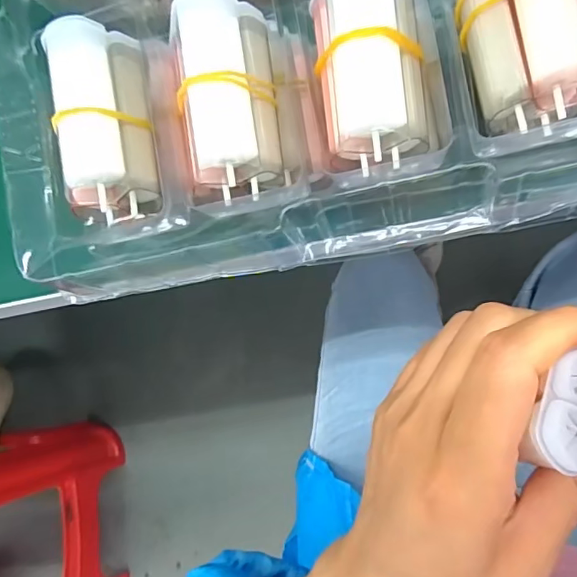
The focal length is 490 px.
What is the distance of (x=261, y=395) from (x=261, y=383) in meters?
0.02

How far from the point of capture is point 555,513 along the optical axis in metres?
0.14

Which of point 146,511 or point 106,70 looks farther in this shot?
point 146,511

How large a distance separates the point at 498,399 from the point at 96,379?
101.6 cm

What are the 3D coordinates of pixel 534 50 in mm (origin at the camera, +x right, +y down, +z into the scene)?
(78, -74, 156)

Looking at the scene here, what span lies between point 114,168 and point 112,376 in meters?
0.91

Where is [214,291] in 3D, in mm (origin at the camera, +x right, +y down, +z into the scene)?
(-144, 10, 1014)

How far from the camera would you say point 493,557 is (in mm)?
140

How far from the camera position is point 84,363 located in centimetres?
104.1

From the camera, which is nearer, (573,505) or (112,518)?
(573,505)

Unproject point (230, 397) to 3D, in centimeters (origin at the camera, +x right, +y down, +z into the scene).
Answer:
(-11.6, 22.4, 100.1)

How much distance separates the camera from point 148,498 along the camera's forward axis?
942mm

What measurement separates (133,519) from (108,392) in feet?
0.83

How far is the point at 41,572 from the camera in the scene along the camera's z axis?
93.3 cm

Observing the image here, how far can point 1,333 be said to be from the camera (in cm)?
111.6

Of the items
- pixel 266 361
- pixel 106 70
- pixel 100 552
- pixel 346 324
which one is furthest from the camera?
pixel 266 361

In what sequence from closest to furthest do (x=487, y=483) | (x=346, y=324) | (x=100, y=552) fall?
(x=487, y=483), (x=346, y=324), (x=100, y=552)

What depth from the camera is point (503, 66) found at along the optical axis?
0.16 metres

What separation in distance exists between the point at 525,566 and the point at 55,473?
843 mm

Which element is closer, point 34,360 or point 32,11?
point 32,11

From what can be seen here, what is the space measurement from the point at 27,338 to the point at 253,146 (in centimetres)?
111.5

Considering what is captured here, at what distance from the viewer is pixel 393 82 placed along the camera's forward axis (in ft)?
0.56

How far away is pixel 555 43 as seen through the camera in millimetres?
155
